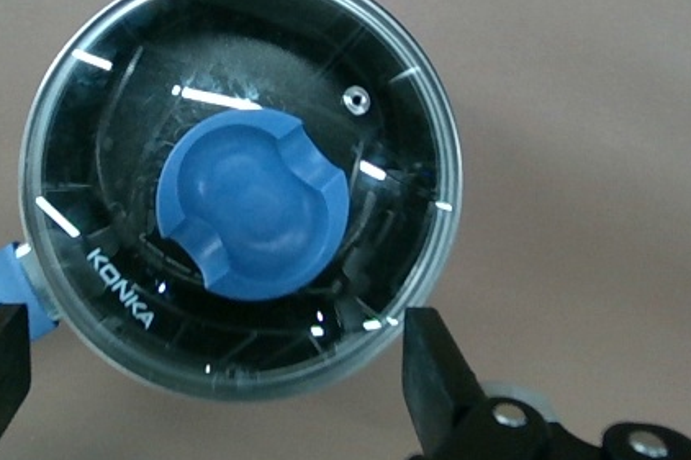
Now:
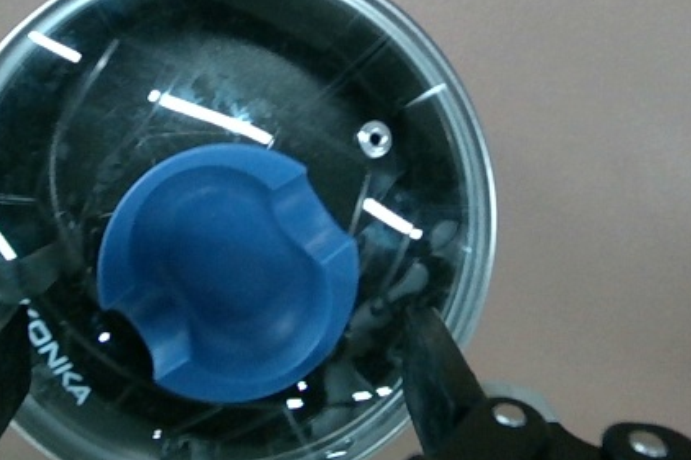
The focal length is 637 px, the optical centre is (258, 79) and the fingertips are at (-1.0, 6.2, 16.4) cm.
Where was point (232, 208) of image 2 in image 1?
[250, 155]
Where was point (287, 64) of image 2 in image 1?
[283, 51]
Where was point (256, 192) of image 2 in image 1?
[266, 141]
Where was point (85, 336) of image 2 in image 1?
[147, 289]
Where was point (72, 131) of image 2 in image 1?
[114, 124]
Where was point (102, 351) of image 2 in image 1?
[160, 298]
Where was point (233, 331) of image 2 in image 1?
[260, 249]
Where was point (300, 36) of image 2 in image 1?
[291, 27]
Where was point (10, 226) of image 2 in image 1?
[71, 210]
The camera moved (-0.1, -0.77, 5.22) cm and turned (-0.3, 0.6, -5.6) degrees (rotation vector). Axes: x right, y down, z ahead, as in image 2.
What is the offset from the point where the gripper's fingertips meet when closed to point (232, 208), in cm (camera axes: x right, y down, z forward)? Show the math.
In image 1: (250, 155)
Lens distortion: small
Without the rotation = (250, 155) rotated by (0.3, -0.6, 5.6) degrees = (236, 150)
Disparity in y = 150 - 208 = -58 px
Pixels from centre = 150 - 79 = 71 px
Depth = (focal length * move down - pixels from centre * move ahead) / disparity = (637 * (-0.77) - 71 * 5.22) / (-58) = (-490.49 - 370.62) / (-58) = -861.11 / (-58) = 14.8 cm
Right of the camera = (x - centre x) * depth / focal length = (232 - 258) * 14.8 / 637 = -0.6 cm
Down from the camera = (y - centre y) * depth / focal length = (208 - 79) * 14.8 / 637 = 3.0 cm
Offset = (right, down, depth) - fingertips = (-0.6, 3.0, 14.8) - (-1.0, 6.2, 16.4) = (0.4, -3.2, -1.6) cm
Would closing now pinch that exact spot? no
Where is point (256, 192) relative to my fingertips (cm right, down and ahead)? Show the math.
In image 1: (266, 141)
Lens distortion: small
Without the rotation = (266, 141) rotated by (0.3, -0.6, 5.6) degrees = (253, 138)
Disparity in y = 138 - 192 = -54 px
Pixels from centre = 138 - 79 = 59 px
Depth = (focal length * move down - pixels from centre * move ahead) / disparity = (637 * (-0.77) - 59 * 5.22) / (-54) = (-490.49 - 307.98) / (-54) = -798.47 / (-54) = 14.8 cm
Right of the camera = (x - centre x) * depth / focal length = (256 - 258) * 14.8 / 637 = 0.0 cm
Down from the camera = (y - centre y) * depth / focal length = (192 - 79) * 14.8 / 637 = 2.6 cm
Offset = (right, down, depth) - fingertips = (0.0, 2.6, 14.8) - (-1.0, 6.2, 16.4) = (1.0, -3.6, -1.6) cm
Would closing now pinch that exact spot? no
